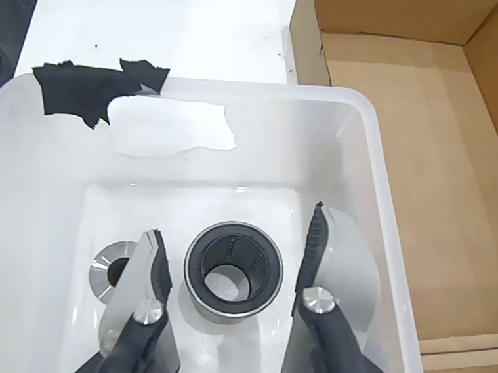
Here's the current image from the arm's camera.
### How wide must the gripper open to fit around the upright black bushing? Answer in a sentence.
I'd put it at 5.1 cm.

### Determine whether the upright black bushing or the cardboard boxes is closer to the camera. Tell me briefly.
Going with the upright black bushing.

